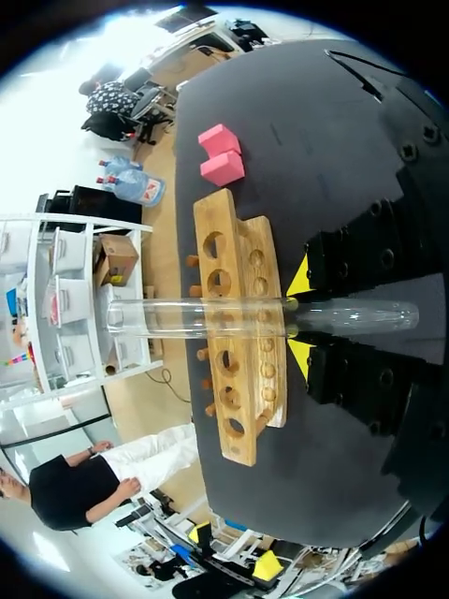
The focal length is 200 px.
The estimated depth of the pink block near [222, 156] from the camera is 7in.
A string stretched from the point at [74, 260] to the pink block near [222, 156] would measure 49in.
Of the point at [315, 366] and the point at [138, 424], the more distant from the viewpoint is the point at [138, 424].
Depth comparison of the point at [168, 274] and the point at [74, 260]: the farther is the point at [168, 274].
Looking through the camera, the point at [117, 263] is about 50in away.
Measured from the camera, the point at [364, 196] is 5in away.
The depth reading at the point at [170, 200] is 54in.
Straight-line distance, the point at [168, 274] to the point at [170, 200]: 24in.
